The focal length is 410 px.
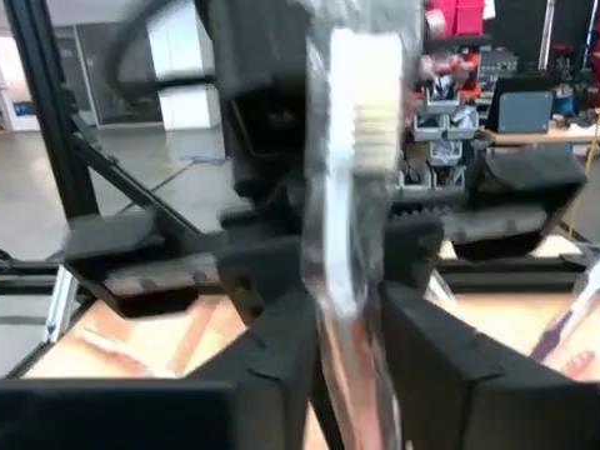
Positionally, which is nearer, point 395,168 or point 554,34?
point 395,168

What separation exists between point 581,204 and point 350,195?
139.98 inches

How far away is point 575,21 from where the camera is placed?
374.6 cm

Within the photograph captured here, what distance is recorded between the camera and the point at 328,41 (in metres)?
0.097

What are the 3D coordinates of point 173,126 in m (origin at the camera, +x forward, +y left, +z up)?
(5.056, 1.583, 1.226)

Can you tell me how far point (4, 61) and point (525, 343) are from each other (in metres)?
5.635

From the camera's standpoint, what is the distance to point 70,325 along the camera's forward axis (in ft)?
1.763

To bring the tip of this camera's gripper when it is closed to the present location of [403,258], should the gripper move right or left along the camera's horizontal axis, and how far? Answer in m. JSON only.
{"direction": "right", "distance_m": 0.021}

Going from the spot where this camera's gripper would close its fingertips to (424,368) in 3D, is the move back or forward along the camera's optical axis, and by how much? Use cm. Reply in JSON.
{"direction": "back", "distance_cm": 3.6}

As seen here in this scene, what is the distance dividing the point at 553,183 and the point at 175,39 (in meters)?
5.127

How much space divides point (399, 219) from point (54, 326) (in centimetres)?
53.3

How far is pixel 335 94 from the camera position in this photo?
9.5 cm

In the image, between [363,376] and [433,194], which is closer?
[363,376]

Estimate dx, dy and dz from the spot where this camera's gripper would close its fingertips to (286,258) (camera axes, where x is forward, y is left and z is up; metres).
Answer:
(0.020, 0.017, 0.009)

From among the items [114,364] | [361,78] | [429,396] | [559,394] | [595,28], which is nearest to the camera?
[559,394]

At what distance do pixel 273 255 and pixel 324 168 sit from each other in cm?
4.3

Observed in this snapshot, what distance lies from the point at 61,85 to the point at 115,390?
571mm

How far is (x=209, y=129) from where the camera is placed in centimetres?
509.3

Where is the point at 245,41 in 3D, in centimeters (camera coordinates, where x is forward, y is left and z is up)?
(11.0, 1.5, 5.0)

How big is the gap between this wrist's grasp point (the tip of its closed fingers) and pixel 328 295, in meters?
0.013

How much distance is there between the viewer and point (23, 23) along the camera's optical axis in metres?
0.471

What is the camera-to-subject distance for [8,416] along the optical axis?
0.116 feet

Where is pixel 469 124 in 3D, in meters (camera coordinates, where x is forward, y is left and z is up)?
(1.937, -0.822, 0.489)

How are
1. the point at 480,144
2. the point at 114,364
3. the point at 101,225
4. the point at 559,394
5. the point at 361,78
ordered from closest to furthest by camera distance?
the point at 559,394 → the point at 361,78 → the point at 101,225 → the point at 114,364 → the point at 480,144

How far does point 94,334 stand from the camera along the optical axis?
0.507 m

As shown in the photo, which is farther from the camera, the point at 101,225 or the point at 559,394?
the point at 101,225

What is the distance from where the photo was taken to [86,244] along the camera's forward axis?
0.461 feet
